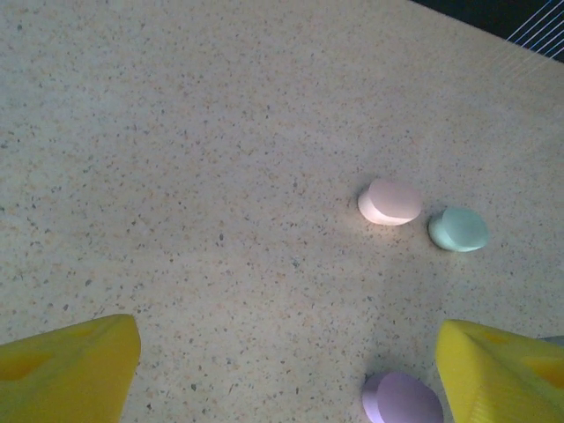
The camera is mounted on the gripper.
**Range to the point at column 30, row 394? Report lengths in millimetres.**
I'd estimate 55 mm.

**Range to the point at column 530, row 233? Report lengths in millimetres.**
I'd estimate 406 mm.

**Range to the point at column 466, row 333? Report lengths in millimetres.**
I'd estimate 75 mm.

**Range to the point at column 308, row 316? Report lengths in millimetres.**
I'd estimate 268 mm.

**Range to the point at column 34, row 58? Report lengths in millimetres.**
I'd estimate 268 mm.

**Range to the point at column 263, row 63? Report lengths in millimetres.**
I'd estimate 354 mm.

